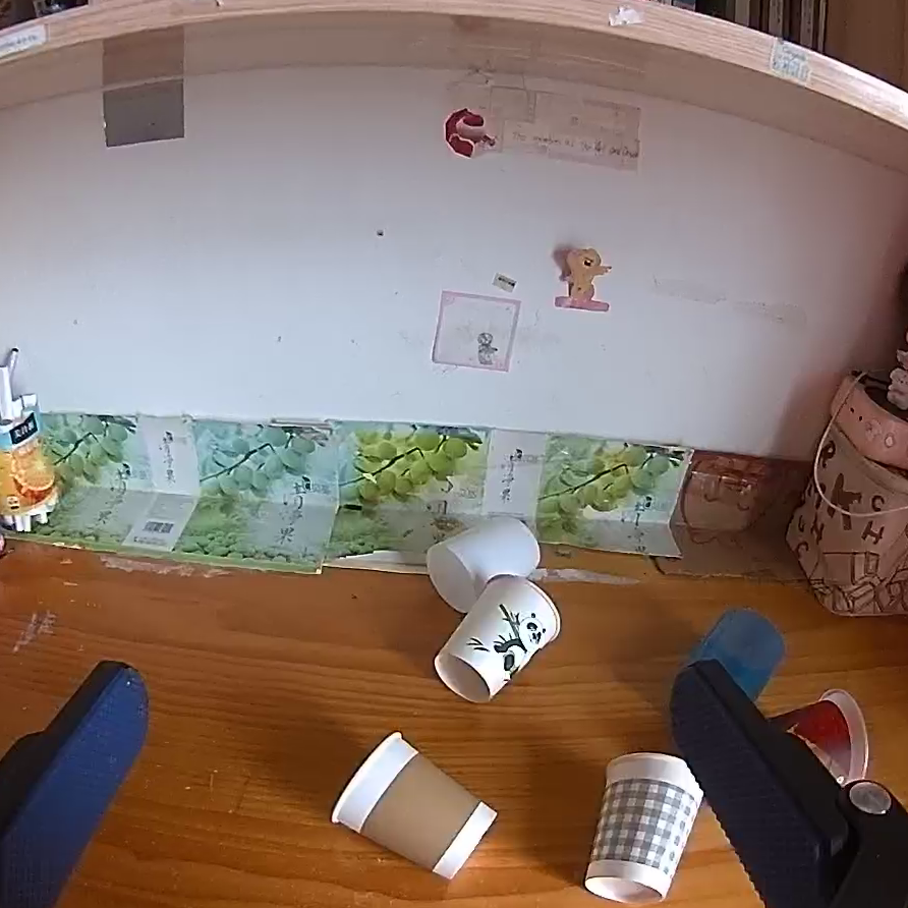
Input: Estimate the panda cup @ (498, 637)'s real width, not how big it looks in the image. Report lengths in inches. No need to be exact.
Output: I'd estimate 2 inches.
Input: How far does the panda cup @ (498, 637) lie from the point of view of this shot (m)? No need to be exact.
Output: Close to 0.44 metres.
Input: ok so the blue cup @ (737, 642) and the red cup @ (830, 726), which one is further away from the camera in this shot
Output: The blue cup is deeper.
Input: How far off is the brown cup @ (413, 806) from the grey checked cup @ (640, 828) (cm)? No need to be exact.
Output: Around 14 centimetres, point to point.
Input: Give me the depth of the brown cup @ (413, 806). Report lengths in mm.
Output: I'd say 326 millimetres.
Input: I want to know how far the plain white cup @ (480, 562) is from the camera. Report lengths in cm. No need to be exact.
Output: Somewhere near 52 centimetres.
